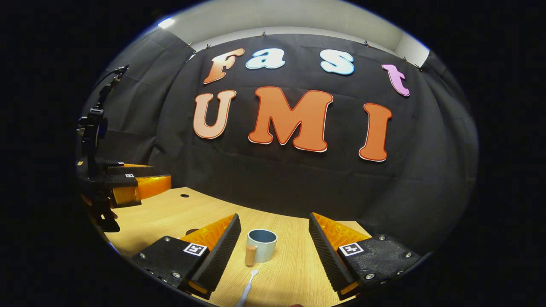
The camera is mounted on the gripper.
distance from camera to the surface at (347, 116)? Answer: 20 in.
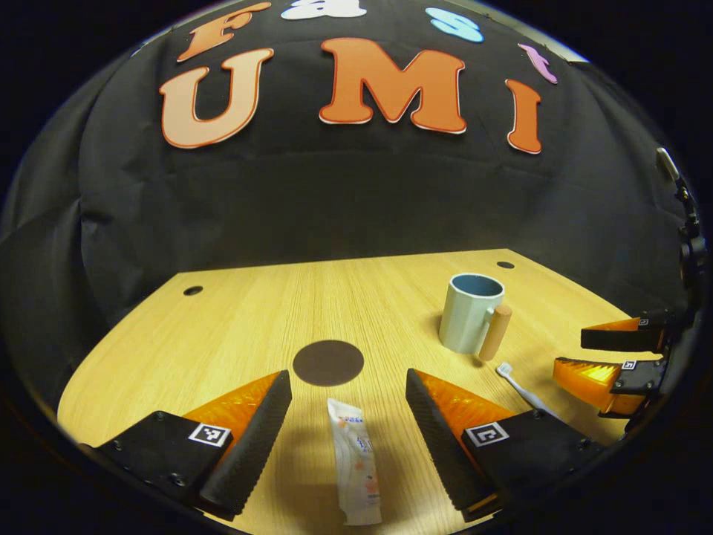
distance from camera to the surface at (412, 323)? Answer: 15 in.
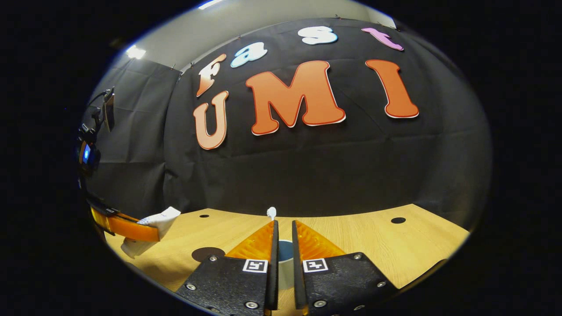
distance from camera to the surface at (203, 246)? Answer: 10 in.
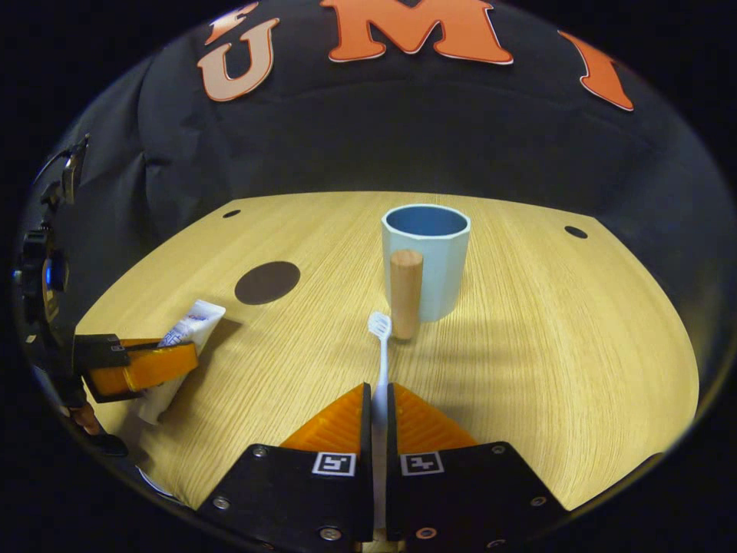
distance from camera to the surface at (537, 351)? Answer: 7 in.
